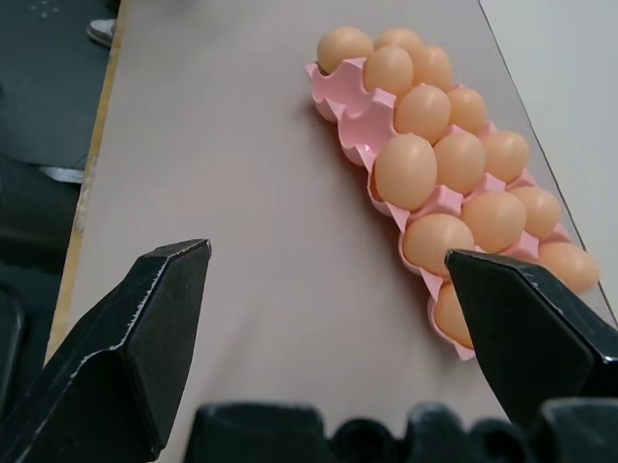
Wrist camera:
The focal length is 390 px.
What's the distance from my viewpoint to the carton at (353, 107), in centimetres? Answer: 29.7 centimetres
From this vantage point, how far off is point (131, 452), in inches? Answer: 2.5 inches
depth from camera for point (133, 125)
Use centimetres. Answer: 25.7 centimetres
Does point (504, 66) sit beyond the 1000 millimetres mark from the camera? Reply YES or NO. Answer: NO
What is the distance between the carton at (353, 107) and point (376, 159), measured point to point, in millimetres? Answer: 65 millimetres
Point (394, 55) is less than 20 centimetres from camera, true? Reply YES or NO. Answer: NO
